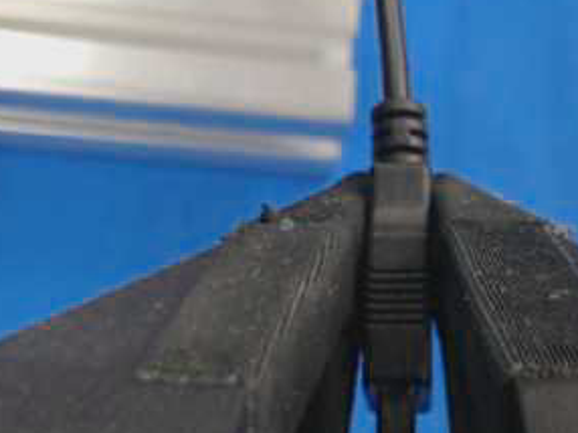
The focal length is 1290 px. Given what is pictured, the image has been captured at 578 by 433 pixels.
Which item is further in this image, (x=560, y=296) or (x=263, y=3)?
(x=263, y=3)

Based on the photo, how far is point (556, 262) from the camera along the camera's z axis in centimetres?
10.8

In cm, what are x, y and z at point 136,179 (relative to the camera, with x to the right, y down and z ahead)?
(-3.0, -0.7, 25.5)

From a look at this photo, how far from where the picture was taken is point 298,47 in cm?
23.8

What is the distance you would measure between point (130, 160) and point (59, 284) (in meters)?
0.028

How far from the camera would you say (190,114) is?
0.235 metres

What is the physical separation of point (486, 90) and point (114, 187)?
3.19 inches

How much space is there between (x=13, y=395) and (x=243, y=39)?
0.539ft

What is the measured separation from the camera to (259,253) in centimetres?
11.1

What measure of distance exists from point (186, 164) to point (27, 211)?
0.032m

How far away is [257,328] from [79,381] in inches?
0.59

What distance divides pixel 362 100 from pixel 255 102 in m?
0.040

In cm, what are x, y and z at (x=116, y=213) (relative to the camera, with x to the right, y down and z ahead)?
(-3.3, -0.1, 25.1)

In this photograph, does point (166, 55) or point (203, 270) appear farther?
point (166, 55)

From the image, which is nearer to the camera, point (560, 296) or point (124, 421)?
point (124, 421)

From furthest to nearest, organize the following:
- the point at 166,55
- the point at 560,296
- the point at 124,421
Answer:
1. the point at 166,55
2. the point at 560,296
3. the point at 124,421

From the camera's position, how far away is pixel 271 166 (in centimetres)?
25.2

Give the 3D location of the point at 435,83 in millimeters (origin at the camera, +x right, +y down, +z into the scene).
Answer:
(31, -28, 272)

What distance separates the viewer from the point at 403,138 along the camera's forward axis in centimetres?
15.8

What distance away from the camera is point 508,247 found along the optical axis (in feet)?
0.375

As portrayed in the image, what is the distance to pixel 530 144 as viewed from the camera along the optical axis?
0.269 m

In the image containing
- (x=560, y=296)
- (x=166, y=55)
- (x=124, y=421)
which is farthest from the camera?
(x=166, y=55)

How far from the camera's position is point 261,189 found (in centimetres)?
25.6
